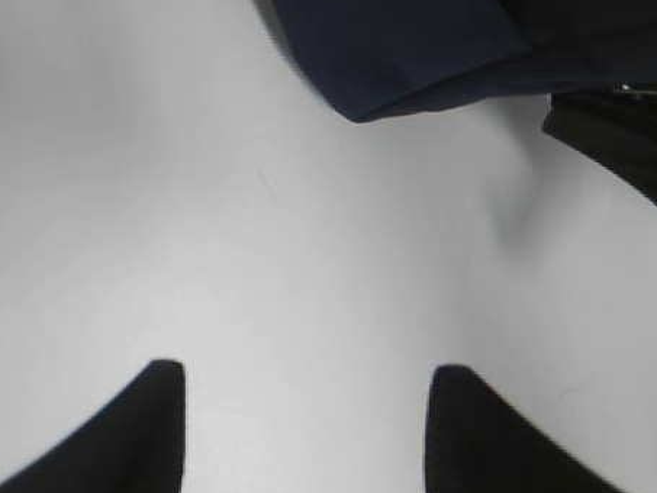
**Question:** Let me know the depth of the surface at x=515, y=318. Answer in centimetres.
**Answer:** 31.5 cm

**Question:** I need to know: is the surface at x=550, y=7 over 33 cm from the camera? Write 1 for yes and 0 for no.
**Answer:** 0

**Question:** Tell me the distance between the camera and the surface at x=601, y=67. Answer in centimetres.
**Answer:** 16.7 cm

